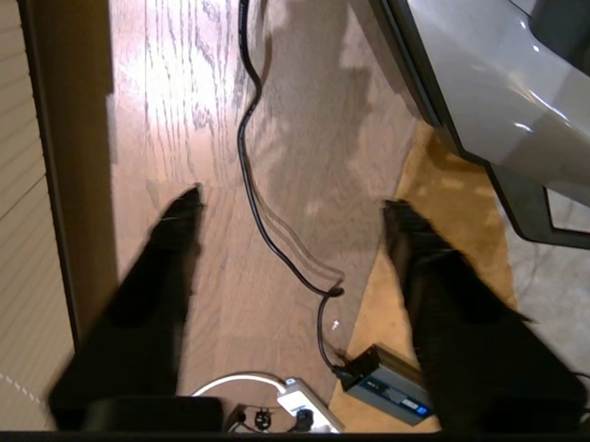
the surface at 305,85 z-depth (cm): 51.2
closer to camera (the surface at 248,290 vs the surface at 134,49): surface at 134,49
the surface at 117,224 camera distance (cm): 57.9
depth of the surface at 433,53 (cm): 28.6
3D distance between the surface at 305,85 and the surface at 134,49 (cm): 21.2
viewer distance to the surface at 496,84 (cm): 30.0
Euclidean the surface at 117,224–the surface at 433,53 (cm): 47.8
distance from camera to the surface at 29,276 (cm): 41.1
